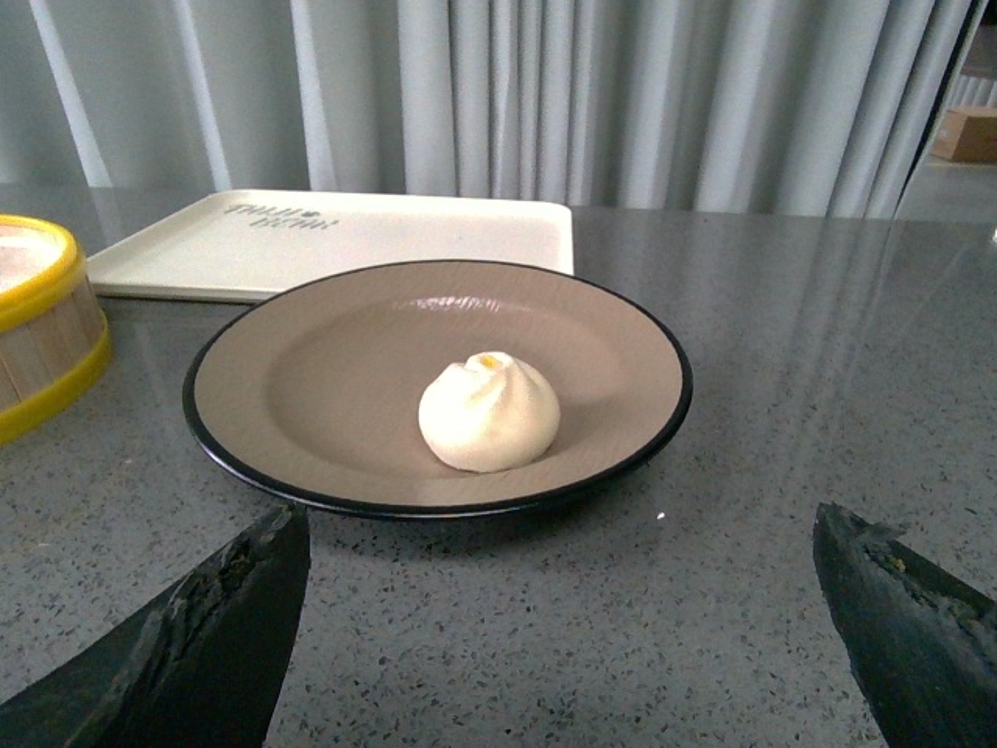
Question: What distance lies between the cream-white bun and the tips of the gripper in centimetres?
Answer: 14 centimetres

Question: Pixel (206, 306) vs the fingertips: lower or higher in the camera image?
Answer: higher

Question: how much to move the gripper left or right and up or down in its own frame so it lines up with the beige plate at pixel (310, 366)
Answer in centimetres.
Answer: left 11 centimetres / down 8 centimetres

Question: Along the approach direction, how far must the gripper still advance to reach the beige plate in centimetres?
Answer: 20 centimetres

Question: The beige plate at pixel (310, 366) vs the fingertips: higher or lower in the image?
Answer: higher

